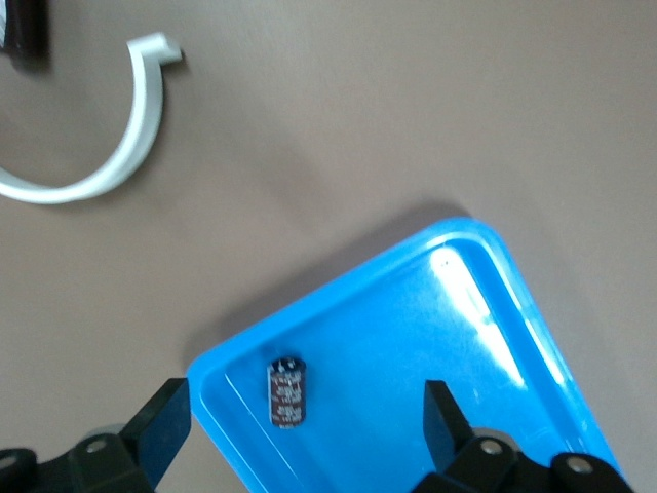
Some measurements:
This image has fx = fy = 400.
Judging by the image, how wide do you think the electrolytic capacitor is (cm)? Return JSON.

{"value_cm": 2.7}

What is the distance between the camera and the bare worktop (cm)? Return JSON.

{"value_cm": 28.7}

how long is the electrolytic capacitor actually, not in the image
[cm] Return JSON.

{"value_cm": 5.2}

So how far away from us is the electrolytic capacitor in this picture (cm)? Return JSON.

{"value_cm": 29.8}

How much distance separates the camera from the tray (cm)? Return JSON.

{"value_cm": 31.6}

